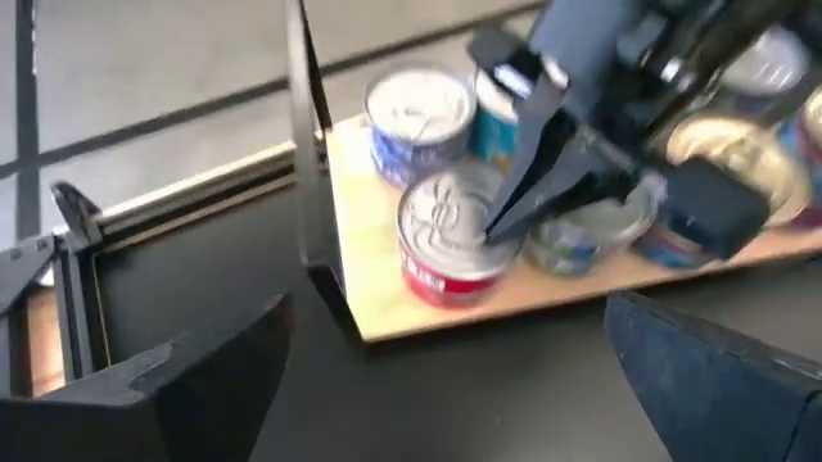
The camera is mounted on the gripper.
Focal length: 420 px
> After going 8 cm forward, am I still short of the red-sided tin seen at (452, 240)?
yes
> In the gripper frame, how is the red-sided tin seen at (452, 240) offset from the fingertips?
right by 1.3 cm, then down by 3.7 cm, then forward by 14.7 cm
